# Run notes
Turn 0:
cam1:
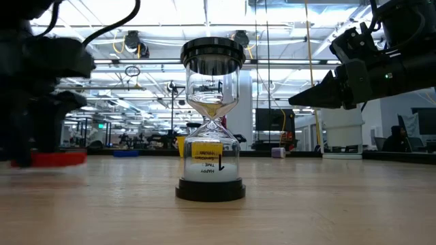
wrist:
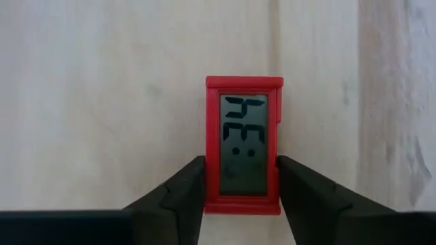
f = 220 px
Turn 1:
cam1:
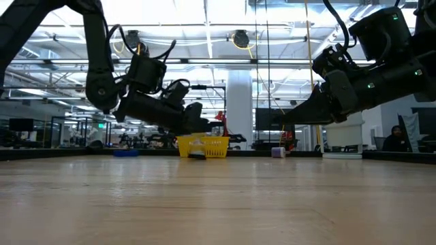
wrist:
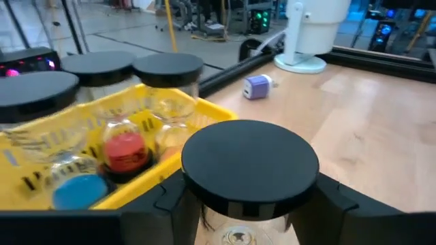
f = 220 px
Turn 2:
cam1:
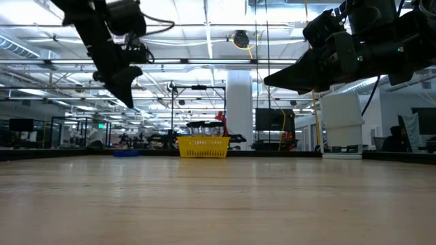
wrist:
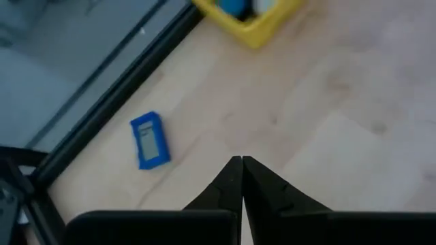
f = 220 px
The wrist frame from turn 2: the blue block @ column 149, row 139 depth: 25 cm
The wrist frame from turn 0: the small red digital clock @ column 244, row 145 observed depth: 10 cm
